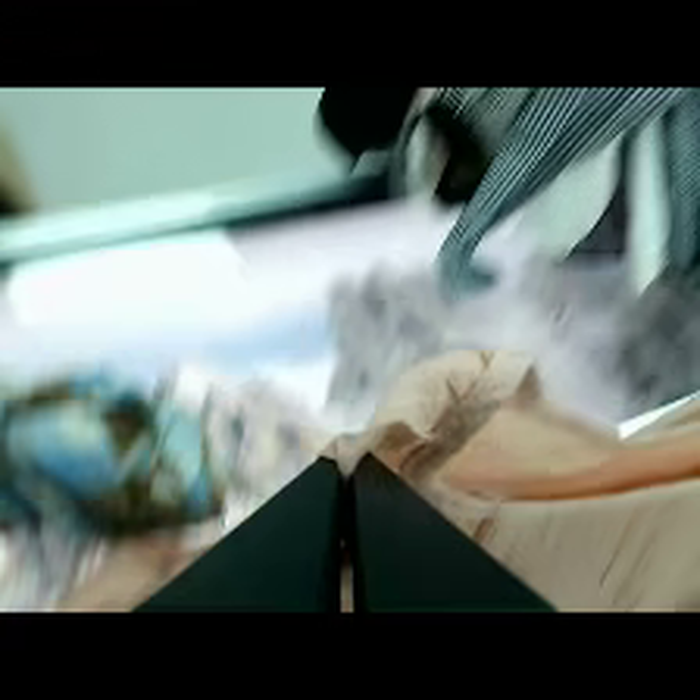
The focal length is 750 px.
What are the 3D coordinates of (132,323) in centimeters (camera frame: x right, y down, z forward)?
(-23.5, -4.7, 90.9)

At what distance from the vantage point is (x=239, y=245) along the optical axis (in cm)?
101.3

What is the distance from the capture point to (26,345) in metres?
0.864

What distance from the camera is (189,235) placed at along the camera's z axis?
1.030 metres

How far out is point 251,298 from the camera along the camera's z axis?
0.942 m

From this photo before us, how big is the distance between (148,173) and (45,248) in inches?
6.76

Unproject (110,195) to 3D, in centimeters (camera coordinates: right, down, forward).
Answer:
(-29.6, -22.9, 102.7)

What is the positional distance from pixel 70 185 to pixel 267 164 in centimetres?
27.0

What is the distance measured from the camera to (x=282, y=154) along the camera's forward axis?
1.063m

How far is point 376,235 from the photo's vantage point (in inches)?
38.86

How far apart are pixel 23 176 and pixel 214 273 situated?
0.904 feet

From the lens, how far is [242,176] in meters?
1.067

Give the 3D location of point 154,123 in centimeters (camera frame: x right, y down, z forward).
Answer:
(-22.6, -31.4, 98.2)

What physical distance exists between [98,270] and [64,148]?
162 mm

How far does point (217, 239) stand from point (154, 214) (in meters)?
0.099

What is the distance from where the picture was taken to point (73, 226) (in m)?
1.003

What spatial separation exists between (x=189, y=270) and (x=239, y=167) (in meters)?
0.180

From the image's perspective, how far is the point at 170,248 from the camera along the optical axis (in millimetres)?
1009
